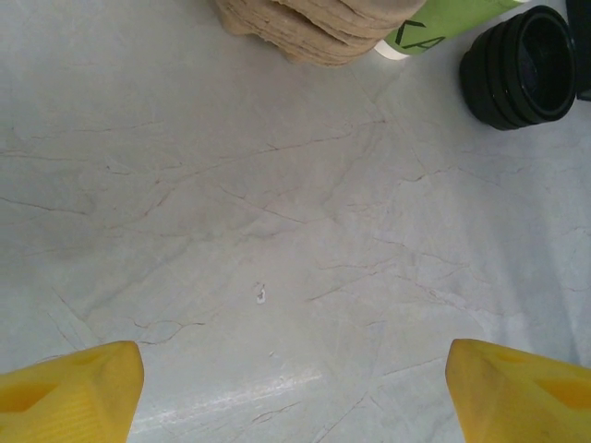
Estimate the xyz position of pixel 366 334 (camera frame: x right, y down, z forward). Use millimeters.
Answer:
(53, 78, 253)

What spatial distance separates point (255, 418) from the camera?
211 mm

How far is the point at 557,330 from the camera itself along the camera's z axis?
363 mm

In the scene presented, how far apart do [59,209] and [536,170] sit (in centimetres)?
41.6

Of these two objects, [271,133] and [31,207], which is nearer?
[31,207]

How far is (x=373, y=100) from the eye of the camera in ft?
0.893

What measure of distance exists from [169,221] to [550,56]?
344 mm

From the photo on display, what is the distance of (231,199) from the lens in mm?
215

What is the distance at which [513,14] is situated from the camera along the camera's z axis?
37.0cm

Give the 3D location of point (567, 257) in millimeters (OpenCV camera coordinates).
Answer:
(296, 37, 383)

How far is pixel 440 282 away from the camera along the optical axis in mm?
291

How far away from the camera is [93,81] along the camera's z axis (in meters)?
0.185

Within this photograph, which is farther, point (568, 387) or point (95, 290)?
point (95, 290)

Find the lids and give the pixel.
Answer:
[522,65]

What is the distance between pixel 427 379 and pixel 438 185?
0.154 meters

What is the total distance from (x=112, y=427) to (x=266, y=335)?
0.143 meters

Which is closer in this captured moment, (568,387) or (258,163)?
(568,387)

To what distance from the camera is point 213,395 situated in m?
0.202
